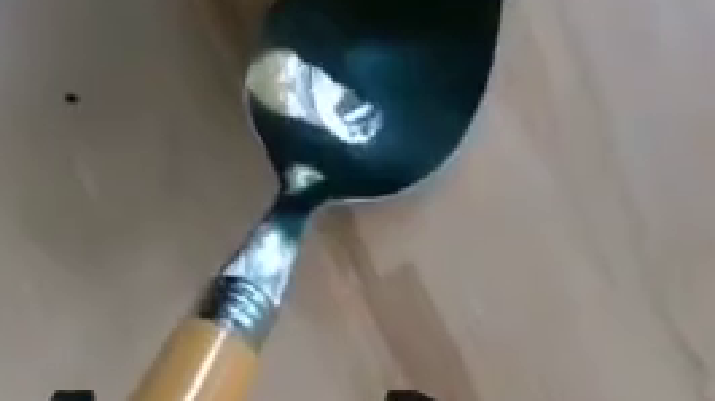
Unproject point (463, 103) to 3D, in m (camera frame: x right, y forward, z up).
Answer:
(0.017, 0.158, 0.016)

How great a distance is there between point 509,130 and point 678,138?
28 millimetres

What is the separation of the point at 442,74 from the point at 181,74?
53mm

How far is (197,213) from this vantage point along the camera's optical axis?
0.560 feet

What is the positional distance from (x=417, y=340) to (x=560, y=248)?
0.096ft

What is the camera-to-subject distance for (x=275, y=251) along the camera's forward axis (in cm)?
14.1

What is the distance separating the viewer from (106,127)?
176mm

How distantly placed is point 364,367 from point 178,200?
0.049 m

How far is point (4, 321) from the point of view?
171 mm

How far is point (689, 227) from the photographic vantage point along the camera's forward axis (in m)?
0.162

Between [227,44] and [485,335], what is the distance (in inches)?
2.95

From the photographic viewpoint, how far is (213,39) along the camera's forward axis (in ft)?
0.581

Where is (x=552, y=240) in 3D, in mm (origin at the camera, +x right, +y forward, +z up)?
(33, 164, -8)

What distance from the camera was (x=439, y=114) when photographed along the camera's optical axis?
0.156m

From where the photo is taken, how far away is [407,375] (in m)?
0.161

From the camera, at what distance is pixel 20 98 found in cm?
17.9

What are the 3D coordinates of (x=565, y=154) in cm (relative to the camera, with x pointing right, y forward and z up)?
(3.6, 16.6, 0.8)

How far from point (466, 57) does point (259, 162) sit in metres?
0.042
